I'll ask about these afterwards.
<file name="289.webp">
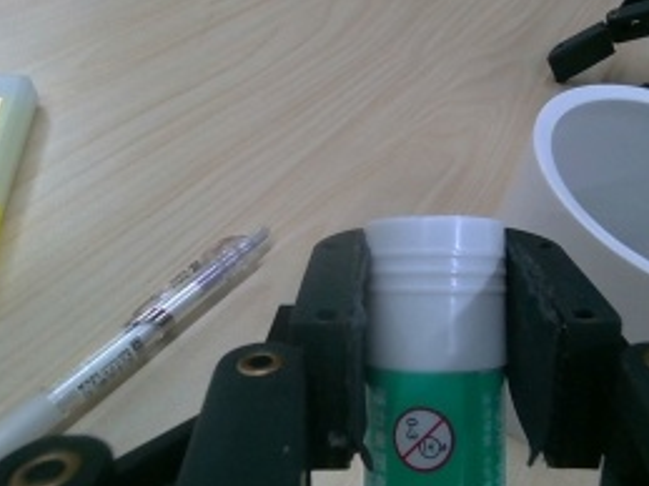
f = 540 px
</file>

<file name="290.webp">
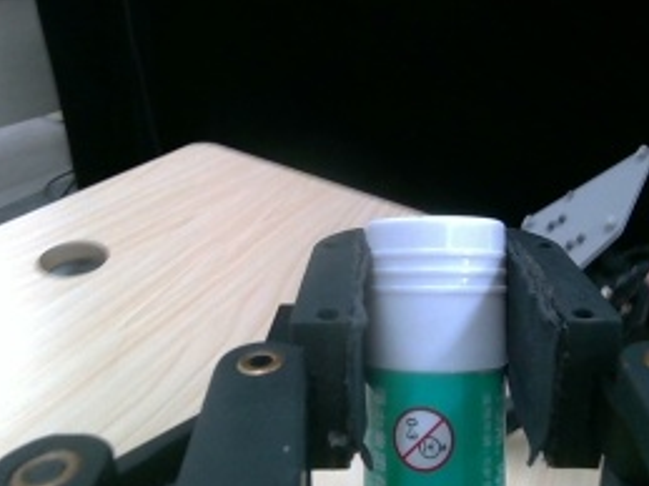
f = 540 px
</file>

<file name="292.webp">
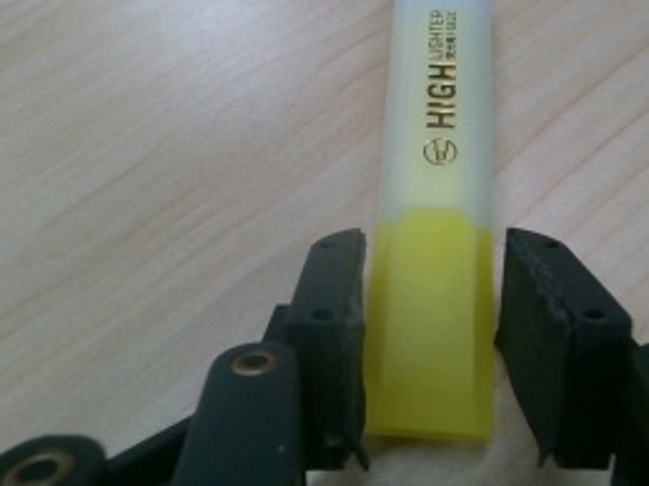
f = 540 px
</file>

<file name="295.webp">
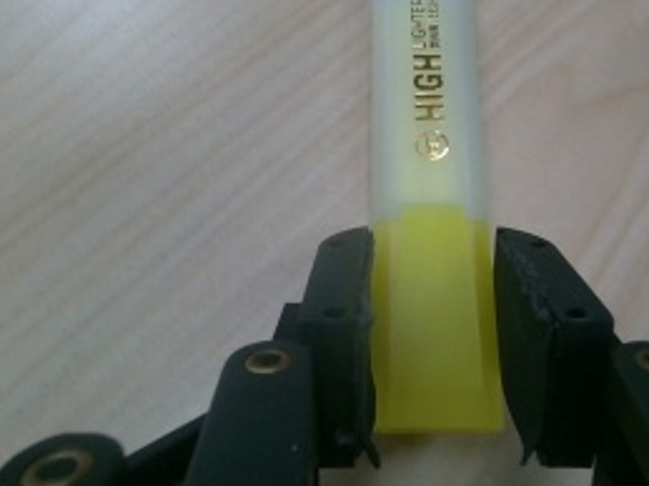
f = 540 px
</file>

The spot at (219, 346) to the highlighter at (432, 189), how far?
The vector from the spot at (219, 346) to the highlighter at (432, 189) has a length of 0.052 metres.
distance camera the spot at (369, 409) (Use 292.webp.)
The camera depth at the spot at (369, 409) is 0.093 metres.
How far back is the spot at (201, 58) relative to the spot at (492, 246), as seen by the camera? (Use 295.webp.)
Depth-wise, the spot at (201, 58) exceeds the spot at (492, 246) by 0.046 metres.
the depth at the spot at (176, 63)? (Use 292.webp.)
The distance between the lens and the spot at (176, 63) is 0.150 metres.
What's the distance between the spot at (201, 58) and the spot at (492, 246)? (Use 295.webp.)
In the real scene, the spot at (201, 58) and the spot at (492, 246) are separated by 0.091 metres, point to point.
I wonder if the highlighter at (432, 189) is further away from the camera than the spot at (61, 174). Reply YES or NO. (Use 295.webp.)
NO
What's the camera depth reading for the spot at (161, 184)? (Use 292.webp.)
Looking through the camera, the spot at (161, 184) is about 0.132 metres away.
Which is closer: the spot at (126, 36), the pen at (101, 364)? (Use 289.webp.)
The spot at (126, 36) and the pen at (101, 364) differ in depth, and the closer of them is the pen at (101, 364).
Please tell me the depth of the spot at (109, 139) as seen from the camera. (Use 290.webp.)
The range from the camera to the spot at (109, 139) is 1.371 metres.
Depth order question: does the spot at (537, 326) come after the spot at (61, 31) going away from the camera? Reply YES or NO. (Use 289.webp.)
NO
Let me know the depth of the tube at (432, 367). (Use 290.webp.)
The range from the camera to the tube at (432, 367) is 0.087 metres.
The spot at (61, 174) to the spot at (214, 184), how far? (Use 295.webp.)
Measured point to point, the spot at (61, 174) and the spot at (214, 184) are 0.035 metres apart.
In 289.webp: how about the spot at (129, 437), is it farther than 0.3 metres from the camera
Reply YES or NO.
NO
